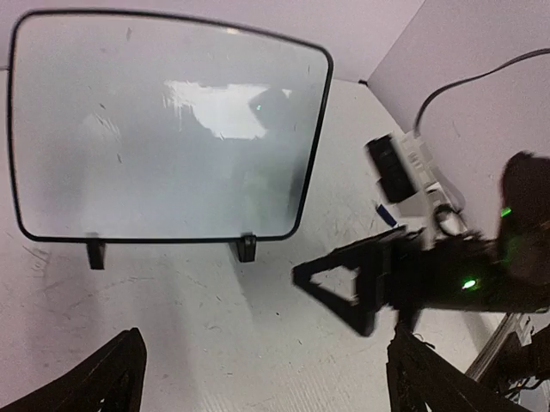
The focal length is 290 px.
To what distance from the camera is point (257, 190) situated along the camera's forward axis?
29.1cm

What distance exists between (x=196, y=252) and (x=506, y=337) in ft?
2.01

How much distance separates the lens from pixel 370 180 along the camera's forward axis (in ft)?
1.66

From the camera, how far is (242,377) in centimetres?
25.1

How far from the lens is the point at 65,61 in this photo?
0.18m

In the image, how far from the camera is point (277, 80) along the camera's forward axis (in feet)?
0.81

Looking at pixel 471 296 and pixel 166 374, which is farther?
pixel 166 374

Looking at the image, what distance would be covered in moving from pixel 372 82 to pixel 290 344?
0.76 meters

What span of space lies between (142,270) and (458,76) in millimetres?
747

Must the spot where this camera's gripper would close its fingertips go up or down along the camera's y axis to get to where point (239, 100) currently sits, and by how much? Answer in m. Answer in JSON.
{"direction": "up", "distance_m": 0.139}

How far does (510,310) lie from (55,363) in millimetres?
369

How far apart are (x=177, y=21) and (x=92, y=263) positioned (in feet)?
0.78

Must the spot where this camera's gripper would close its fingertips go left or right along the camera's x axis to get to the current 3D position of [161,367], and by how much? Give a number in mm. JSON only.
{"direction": "left", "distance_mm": 98}

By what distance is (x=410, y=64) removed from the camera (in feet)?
2.19

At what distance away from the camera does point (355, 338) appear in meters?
0.32

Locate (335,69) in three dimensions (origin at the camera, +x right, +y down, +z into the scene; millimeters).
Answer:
(184, -354, 725)

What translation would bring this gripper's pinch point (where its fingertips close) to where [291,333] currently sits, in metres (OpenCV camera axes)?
(0.026, 0.093, 0.203)

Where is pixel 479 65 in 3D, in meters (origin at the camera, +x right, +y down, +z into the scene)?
(0.490, -0.312, 0.502)

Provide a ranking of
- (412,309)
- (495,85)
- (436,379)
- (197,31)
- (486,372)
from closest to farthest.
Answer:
1. (436,379)
2. (412,309)
3. (197,31)
4. (486,372)
5. (495,85)

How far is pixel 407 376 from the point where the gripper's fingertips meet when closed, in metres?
0.05

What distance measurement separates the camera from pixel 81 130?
0.21m

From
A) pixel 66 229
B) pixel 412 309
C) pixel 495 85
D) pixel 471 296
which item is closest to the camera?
pixel 471 296

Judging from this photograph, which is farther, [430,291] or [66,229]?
[66,229]

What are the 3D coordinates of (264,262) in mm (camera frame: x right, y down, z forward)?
(-4, 72, 335)

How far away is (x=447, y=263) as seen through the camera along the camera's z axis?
0.17m

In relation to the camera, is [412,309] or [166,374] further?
[166,374]

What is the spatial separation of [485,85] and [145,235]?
2.365ft
